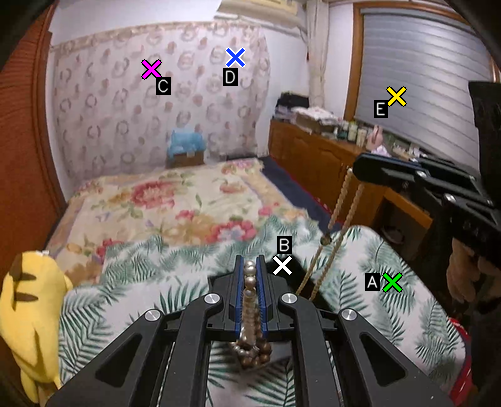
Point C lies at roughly 123.4 cm from the camera.
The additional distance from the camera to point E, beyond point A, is 79.3 cm.
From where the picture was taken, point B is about 26.7 cm away.
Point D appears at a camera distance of 148.2 cm.
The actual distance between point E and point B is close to 184.2 cm.
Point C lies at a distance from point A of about 211.6 cm.
